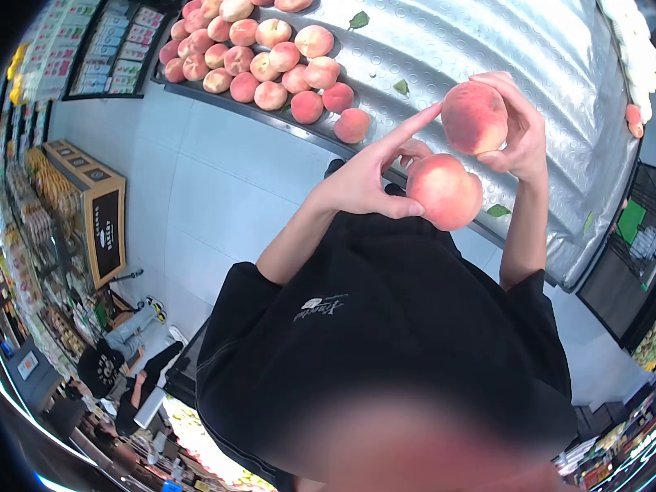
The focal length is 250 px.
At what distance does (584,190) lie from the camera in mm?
408

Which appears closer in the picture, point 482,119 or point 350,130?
point 482,119

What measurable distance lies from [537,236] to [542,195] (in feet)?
0.250

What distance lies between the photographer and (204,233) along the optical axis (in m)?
1.906

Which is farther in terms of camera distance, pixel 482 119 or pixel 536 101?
pixel 536 101

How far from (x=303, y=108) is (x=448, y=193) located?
16.14 inches

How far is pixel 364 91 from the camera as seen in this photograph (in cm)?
49.7

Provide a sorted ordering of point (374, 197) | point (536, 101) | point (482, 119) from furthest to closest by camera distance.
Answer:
point (536, 101) → point (374, 197) → point (482, 119)

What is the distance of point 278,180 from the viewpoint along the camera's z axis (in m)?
1.549

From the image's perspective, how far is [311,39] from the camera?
376mm

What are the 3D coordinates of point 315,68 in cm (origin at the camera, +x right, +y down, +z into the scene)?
(-3.2, -35.7, 41.7)

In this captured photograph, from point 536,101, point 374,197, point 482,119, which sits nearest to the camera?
point 482,119

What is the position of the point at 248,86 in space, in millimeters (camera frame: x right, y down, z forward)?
(-196, -373, 489)

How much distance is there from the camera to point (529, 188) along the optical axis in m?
0.236

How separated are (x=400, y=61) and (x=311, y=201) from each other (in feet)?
1.271

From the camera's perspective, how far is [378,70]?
1.465 ft

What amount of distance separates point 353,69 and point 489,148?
42.6 centimetres

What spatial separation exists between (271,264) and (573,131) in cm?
73.0

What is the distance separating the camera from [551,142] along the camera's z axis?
0.383m

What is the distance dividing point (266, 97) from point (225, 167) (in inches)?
51.56

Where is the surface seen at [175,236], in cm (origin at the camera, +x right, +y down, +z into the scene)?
(-140.2, -8.5, 200.7)

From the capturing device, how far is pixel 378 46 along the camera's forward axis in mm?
398
